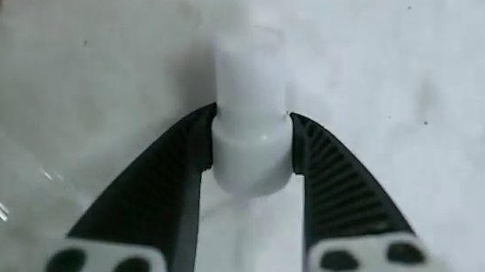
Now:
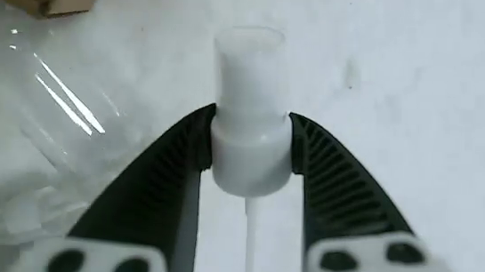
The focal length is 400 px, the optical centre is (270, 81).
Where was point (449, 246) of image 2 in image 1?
out of view
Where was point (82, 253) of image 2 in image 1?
on the gripper
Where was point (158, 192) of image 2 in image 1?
on the gripper
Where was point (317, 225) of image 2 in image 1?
on the gripper
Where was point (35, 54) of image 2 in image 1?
out of view
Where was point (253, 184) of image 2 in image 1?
moved
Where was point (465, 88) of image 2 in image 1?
out of view
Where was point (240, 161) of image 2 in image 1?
moved
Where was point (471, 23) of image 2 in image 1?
out of view
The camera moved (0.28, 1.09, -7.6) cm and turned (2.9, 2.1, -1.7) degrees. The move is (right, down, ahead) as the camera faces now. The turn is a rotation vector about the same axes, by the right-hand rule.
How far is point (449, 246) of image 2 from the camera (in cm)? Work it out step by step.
In image 1: out of view, so can't triangulate
Depth ≈ 23.2 cm
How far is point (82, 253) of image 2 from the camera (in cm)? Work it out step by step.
In image 1: it moves with the camera, so can't triangulate
Depth ≈ 7.6 cm
